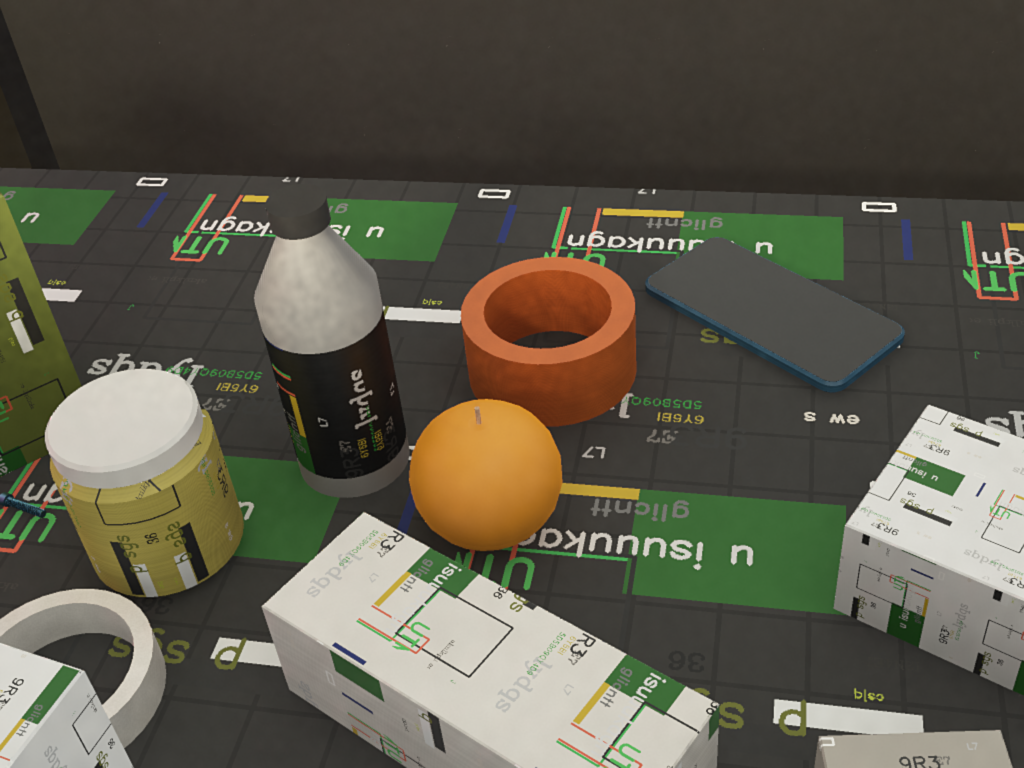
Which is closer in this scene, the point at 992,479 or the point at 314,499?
the point at 992,479

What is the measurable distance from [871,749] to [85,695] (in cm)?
29.4

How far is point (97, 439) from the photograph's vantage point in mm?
607

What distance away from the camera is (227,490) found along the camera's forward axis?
25.69 inches

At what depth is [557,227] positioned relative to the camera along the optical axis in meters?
0.884

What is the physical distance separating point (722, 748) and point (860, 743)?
0.087 meters

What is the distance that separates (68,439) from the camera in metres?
0.609

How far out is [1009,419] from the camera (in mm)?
702

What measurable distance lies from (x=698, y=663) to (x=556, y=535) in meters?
0.109

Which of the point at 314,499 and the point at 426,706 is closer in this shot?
the point at 426,706

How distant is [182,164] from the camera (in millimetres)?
1325

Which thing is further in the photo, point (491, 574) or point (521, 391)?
point (521, 391)

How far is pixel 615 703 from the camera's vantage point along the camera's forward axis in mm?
506

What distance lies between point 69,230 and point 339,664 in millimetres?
525

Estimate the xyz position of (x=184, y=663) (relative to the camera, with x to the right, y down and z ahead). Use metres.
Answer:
(-0.163, 0.139, 0.621)

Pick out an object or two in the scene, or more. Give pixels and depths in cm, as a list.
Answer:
- phone [776,313]: 77.8 cm
- jar [144,482]: 60.3 cm

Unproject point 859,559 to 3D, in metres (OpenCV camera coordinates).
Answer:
(0.162, 0.082, 0.580)

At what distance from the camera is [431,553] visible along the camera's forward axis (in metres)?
0.576
